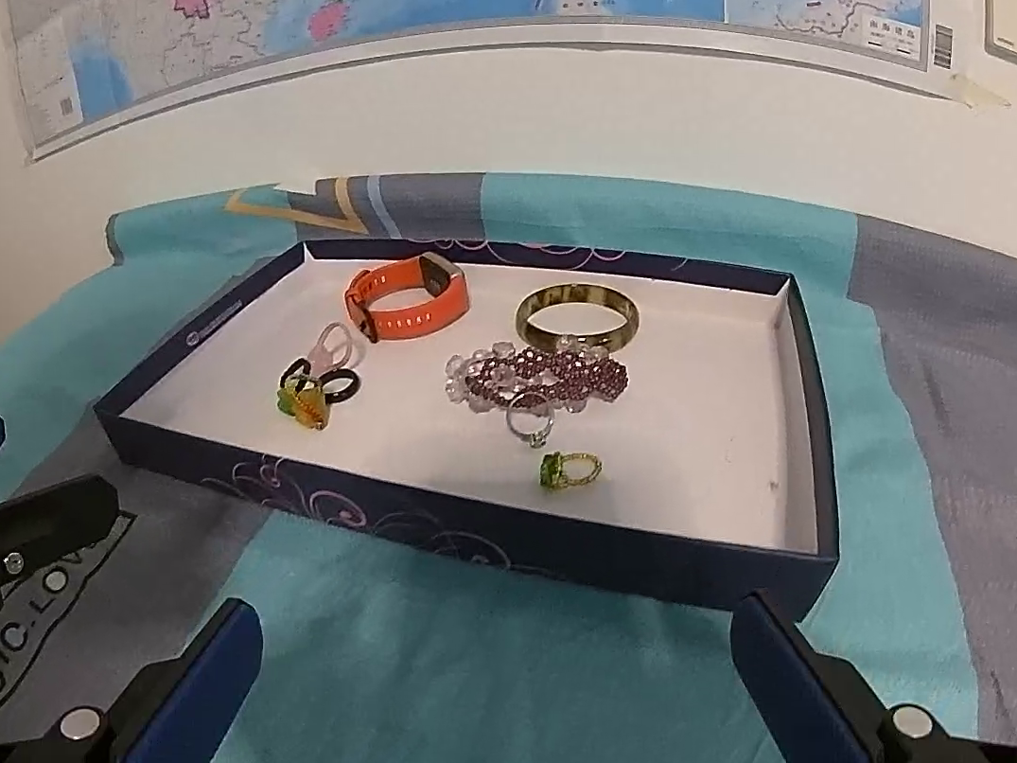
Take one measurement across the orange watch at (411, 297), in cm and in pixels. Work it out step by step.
Real span ~ 6.3 cm
Edge pixels: (348, 315), (465, 282)
Span in pixels = sqrt((465 - 348)**2 + (315 - 282)**2) = 122 px
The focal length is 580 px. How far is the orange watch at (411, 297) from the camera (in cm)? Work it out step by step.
Depth = focal length * real span / span in pixels = 580 * 6.3 / 122 = 30.0 cm
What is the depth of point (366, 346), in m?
0.29
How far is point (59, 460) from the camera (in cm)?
24.6
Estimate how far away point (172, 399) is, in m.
0.26
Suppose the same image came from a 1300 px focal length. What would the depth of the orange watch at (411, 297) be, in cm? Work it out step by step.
Depth = focal length * real span / span in pixels = 1300 * 6.3 / 122 = 67.1 cm
